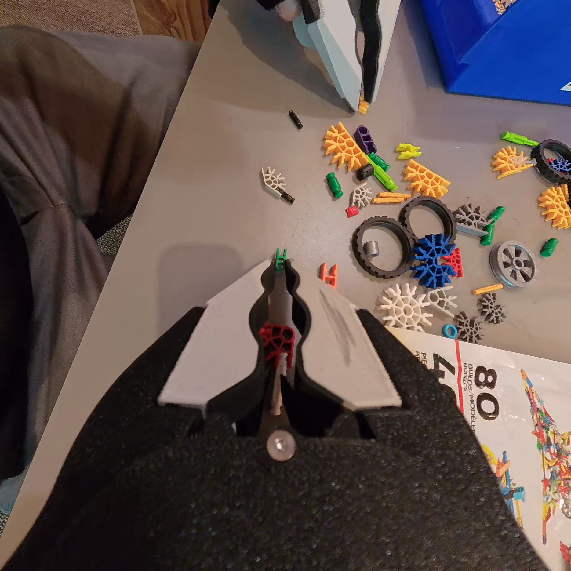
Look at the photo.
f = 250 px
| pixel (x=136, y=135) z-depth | 299 mm |
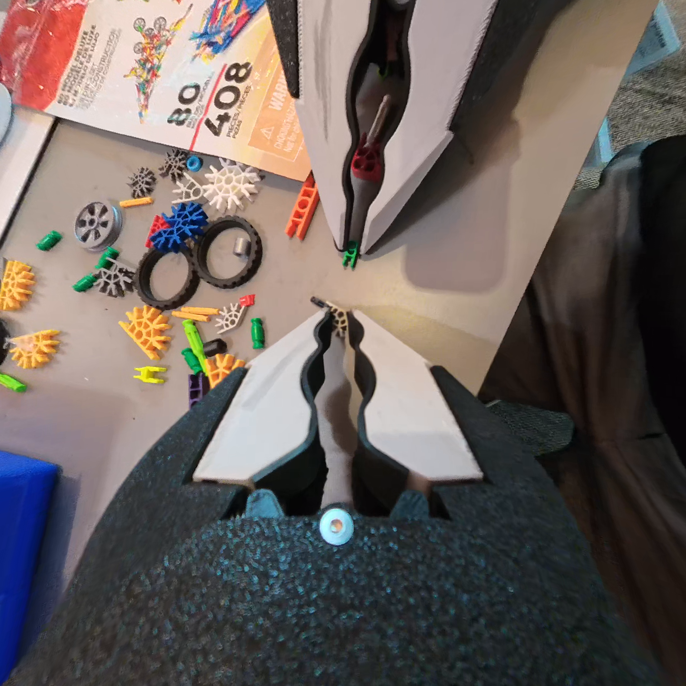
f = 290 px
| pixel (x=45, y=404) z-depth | 196 mm |
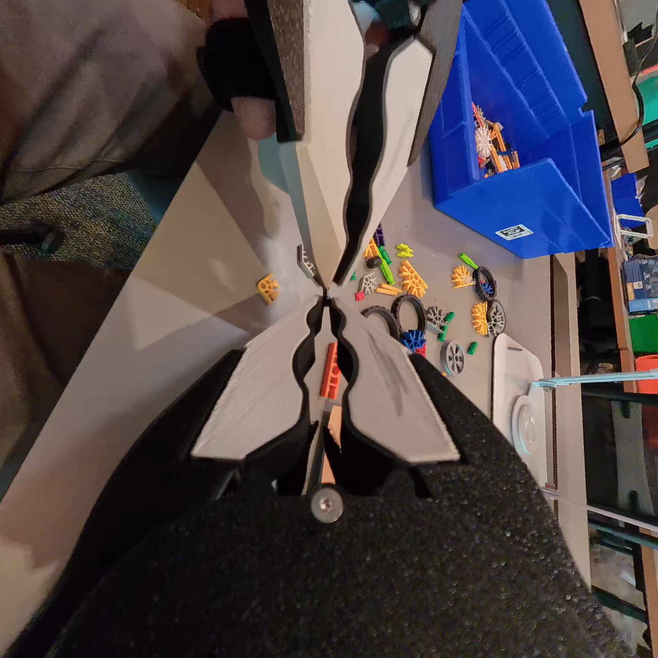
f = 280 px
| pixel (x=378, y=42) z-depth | 115 mm |
